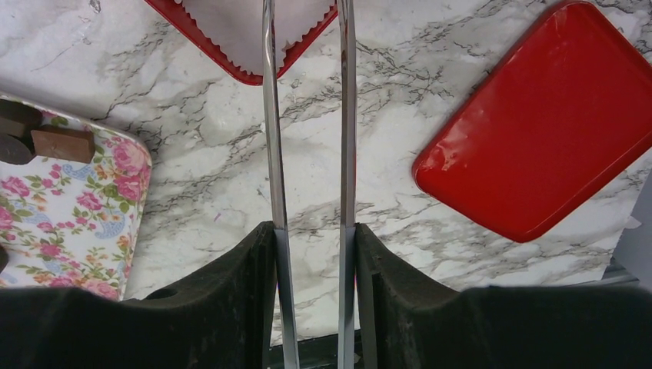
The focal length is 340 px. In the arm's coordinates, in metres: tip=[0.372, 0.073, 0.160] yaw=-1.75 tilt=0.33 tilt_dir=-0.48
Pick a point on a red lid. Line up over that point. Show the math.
Red lid: pixel (538, 124)
Spot straight below the gripper: (303, 116)
Error right in the image ≈ 0.208 m
Error up in the image ≈ -0.014 m
Image right, in the arm's axes = (cos(yaw), sin(yaw)) = (cos(-1.75), sin(-1.75)) = (-0.178, -0.984)
Image up, in the arm's axes = (-sin(yaw), cos(yaw)) = (0.984, -0.178)
Move = error right · image right + error up · image up = 0.208 · (-0.178, -0.984) + (-0.014) · (0.984, -0.178) = (-0.051, -0.202) m
New position = tip + move = (0.372, 0.073) + (-0.051, -0.202) = (0.321, -0.129) m
Length of the move = √((-0.051)² + (-0.202)²) = 0.208 m
Already lined up (within 0.02 m)? 0.208 ≥ 0.02, so no
